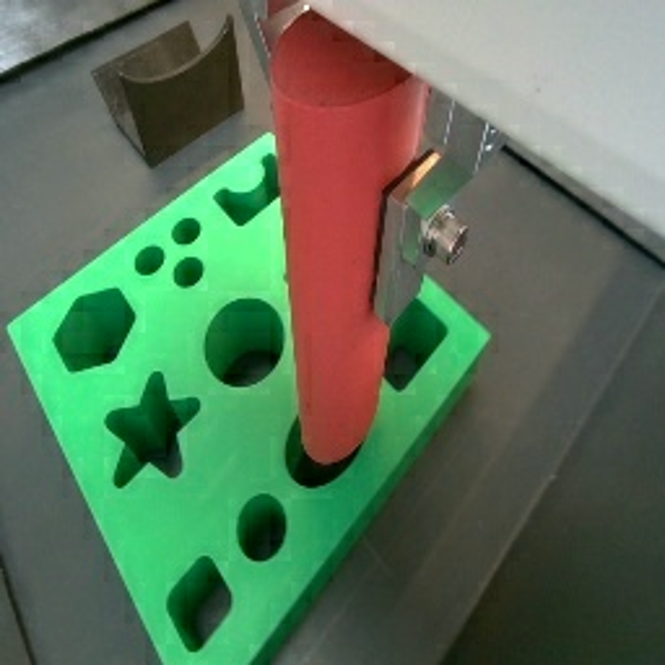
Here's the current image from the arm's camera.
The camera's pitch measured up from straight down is 35 degrees.
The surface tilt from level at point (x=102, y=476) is 1 degree.
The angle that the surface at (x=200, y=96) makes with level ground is 88 degrees.
